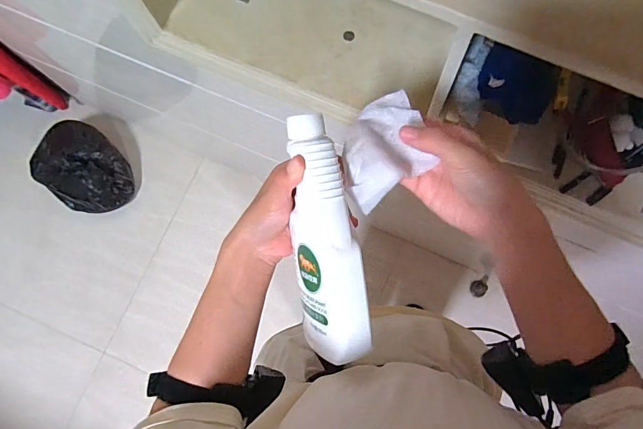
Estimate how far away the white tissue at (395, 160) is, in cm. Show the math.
Edges: (345, 176), (422, 120)
Physical span ≈ 7.9 cm
Span in pixels = √((422 − 345)² + (176 − 120)²) = 95 px
Focal length ≈ 390 px
Depth = focal length × physical span ÷ span in pixels = 390 × 7.9 ÷ 95 = 32.4 cm
